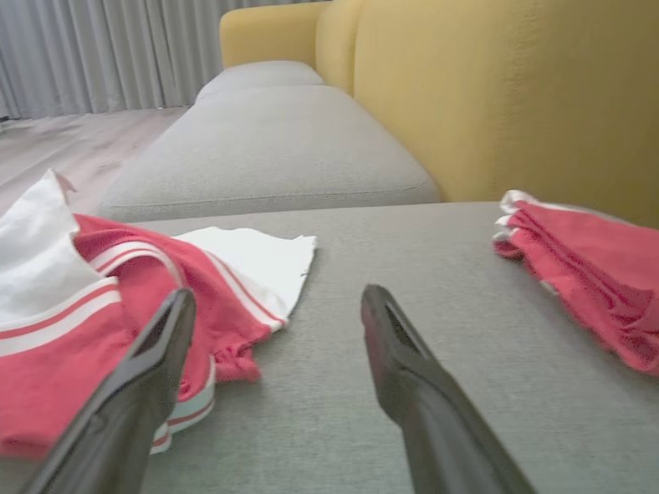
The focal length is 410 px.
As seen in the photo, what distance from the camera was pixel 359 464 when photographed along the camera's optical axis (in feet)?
0.606

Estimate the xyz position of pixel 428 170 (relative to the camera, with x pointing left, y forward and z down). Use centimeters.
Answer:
(-17.2, 76.7, -13.5)

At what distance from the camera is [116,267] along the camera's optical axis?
19.6 cm

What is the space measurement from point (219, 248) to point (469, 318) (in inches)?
7.76

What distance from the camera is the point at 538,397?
0.733 feet

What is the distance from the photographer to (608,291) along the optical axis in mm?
244

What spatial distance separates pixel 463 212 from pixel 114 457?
17.06 inches

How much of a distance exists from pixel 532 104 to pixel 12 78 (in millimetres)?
4067

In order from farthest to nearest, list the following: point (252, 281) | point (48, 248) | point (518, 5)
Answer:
point (518, 5)
point (252, 281)
point (48, 248)

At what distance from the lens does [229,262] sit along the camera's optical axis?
0.322 metres

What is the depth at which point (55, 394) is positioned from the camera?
0.509 feet

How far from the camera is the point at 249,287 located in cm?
26.8

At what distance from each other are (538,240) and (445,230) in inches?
4.44

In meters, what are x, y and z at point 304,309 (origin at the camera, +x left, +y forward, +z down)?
(0.017, 0.277, 0.042)

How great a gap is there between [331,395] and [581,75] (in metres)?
0.527

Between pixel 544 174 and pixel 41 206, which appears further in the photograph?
pixel 544 174

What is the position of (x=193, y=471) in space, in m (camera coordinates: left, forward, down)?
(0.061, 0.176, 0.102)

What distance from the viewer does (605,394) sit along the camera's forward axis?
22.7 centimetres

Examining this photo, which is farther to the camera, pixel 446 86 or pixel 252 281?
pixel 446 86

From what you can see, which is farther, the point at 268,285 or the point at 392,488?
the point at 268,285

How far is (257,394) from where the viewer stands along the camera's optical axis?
213 millimetres

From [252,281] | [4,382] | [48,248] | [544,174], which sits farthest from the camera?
[544,174]

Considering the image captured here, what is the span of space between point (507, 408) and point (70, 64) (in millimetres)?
4026
